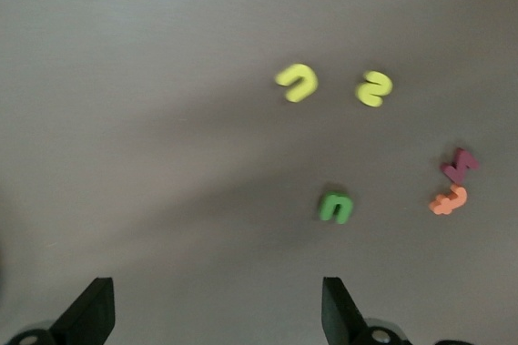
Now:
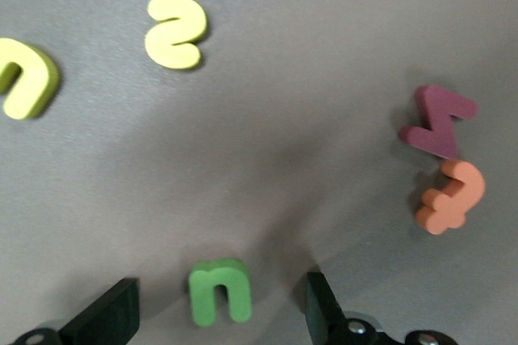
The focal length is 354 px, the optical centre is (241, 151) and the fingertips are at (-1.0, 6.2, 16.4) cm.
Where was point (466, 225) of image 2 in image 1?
[451, 214]
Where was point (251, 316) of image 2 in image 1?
[345, 222]
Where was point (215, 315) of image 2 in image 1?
[331, 217]
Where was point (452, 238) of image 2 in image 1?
[443, 219]
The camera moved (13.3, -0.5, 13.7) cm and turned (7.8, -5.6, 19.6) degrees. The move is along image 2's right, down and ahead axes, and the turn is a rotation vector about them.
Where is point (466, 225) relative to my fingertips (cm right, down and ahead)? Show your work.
In image 1: (451, 214)
Lens distortion: small
Corrected for the turn = (451, 214) rotated by (-7.8, 5.6, -19.6) degrees = (524, 182)
Parallax in x = 524 − 466 = 58 px
Pixels from centre = 524 − 241 = 283 px
Depth = (focal length × move right − pixels from centre × move ahead) ÷ parallax = (354 × 13.3 − 283 × 13.7) ÷ 58 = (4708.2 − 3877.1) ÷ 58 = 831.1 ÷ 58 = 14.3 cm
Right of the camera = (x − centre x) × depth ÷ focal length = (466 − 241) × 14.3 ÷ 354 = 9.1 cm
Down from the camera = (y − centre y) × depth ÷ focal length = (225 − 151) × 14.3 ÷ 354 = 3.0 cm
From the fingertips = (right, down, depth) − fingertips = (9.1, 3.0, 14.3) − (-1.0, 6.2, 16.4) = (10.1, -3.2, -2.1) cm
Would closing now pinch that exact spot? no
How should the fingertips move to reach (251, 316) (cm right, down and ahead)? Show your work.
In image 1: (345, 222)
Lens distortion: small
Corrected for the turn = (345, 222) rotated by (-7.8, 5.6, -19.6) degrees = (415, 228)
Parallax in x = 415 − 251 = 164 px
Pixels from centre = 415 − 241 = 174 px
Depth = (focal length × move right − pixels from centre × move ahead) ÷ parallax = (354 × 13.3 − 174 × 13.7) ÷ 164 = (4708.2 − 2383.8) ÷ 164 = 2324.4 ÷ 164 = 14.2 cm
Right of the camera = (x − centre x) × depth ÷ focal length = (251 − 241) × 14.2 ÷ 354 = 0.4 cm
Down from the camera = (y − centre y) × depth ÷ focal length = (316 − 151) × 14.2 ÷ 354 = 6.6 cm
From the fingertips = (right, down, depth) − fingertips = (0.4, 6.6, 14.2) − (-1.0, 6.2, 16.4) = (1.4, 0.4, -2.2) cm
Would closing now pinch that exact spot? yes
